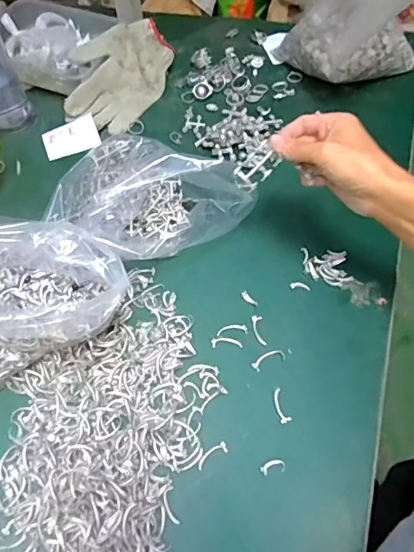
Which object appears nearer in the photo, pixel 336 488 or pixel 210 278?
pixel 336 488

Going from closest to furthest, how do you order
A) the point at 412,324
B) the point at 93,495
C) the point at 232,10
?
the point at 93,495 → the point at 412,324 → the point at 232,10

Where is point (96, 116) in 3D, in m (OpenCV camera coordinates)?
(-0.156, -0.226, 0.653)

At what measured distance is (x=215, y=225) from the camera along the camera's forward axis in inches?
20.43

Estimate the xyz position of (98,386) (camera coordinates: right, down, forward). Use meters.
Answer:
(-0.103, 0.105, 0.455)

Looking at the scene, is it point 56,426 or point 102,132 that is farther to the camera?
point 102,132

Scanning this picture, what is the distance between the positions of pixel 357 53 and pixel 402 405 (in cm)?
86.8

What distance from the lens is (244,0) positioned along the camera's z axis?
4.854 feet

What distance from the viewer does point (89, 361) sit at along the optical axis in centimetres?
46.7

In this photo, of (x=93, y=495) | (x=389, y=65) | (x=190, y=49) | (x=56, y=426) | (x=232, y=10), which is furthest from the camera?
(x=232, y=10)

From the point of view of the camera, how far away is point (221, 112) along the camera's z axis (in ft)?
2.14

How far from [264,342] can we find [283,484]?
127 mm

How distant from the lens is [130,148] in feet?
1.98

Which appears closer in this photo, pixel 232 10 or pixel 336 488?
pixel 336 488

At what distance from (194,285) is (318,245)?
0.14 metres

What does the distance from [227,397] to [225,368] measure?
2.8 cm

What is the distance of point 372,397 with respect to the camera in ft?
1.46

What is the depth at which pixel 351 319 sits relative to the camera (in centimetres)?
48.7

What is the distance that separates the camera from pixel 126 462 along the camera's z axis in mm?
415

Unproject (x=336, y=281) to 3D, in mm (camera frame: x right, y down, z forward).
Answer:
(134, 5, 504)

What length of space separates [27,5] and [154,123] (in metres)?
0.31

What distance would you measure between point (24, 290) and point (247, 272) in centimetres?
22.7

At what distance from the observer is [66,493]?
0.40 metres
